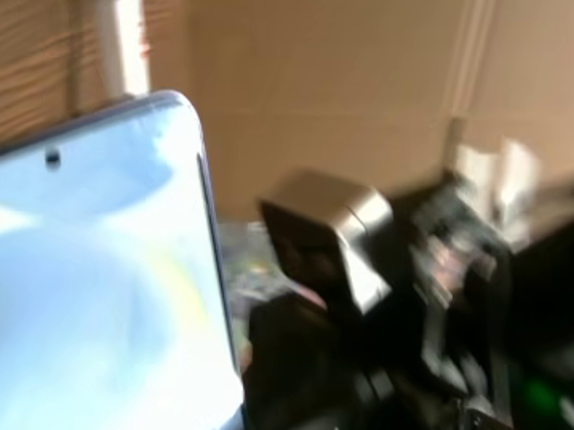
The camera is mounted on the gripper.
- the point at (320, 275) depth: 186 mm
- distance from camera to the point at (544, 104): 904 mm
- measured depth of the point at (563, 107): 905 mm
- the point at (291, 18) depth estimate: 830 mm
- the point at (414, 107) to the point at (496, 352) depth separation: 684 mm
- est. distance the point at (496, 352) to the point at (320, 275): 84 mm
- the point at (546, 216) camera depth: 222 mm
